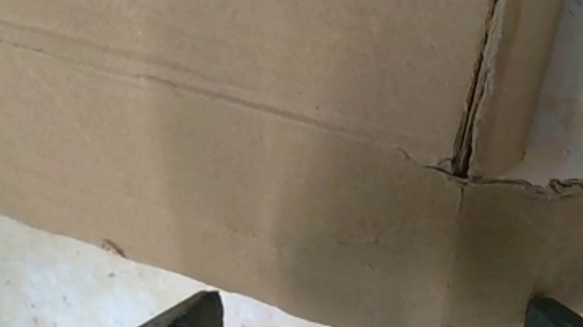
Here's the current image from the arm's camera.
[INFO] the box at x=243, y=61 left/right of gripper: Left
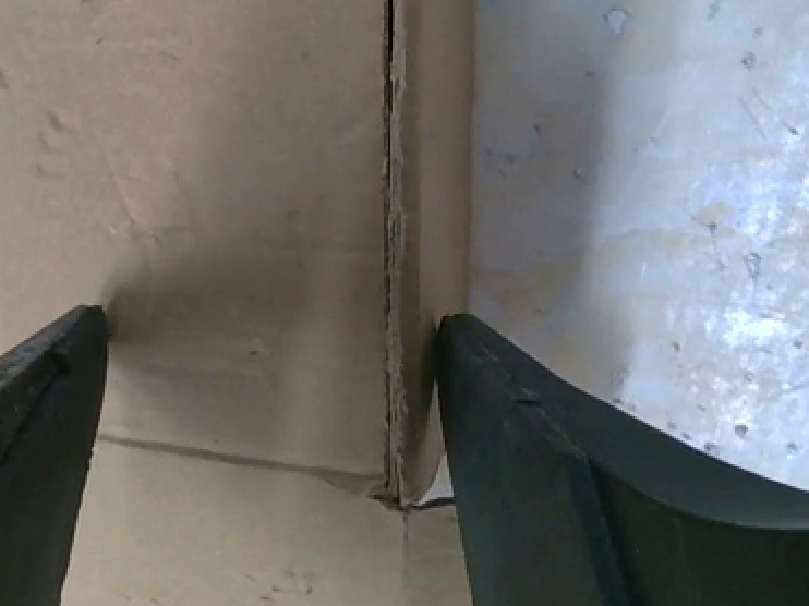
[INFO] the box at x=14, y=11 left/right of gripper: Left
